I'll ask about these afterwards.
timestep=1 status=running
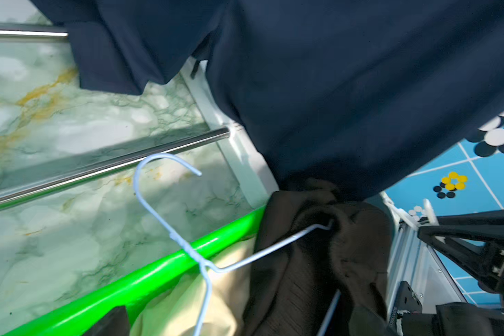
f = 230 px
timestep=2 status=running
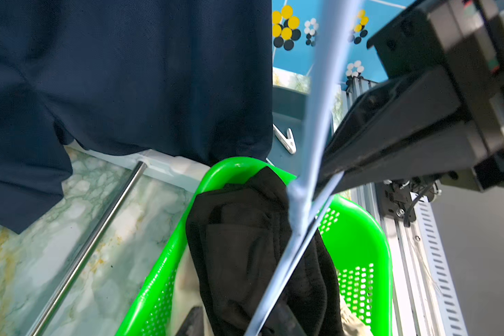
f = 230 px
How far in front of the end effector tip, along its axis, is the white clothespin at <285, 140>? 41.9 cm.
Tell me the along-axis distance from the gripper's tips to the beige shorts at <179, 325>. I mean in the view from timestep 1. 5.4 cm.
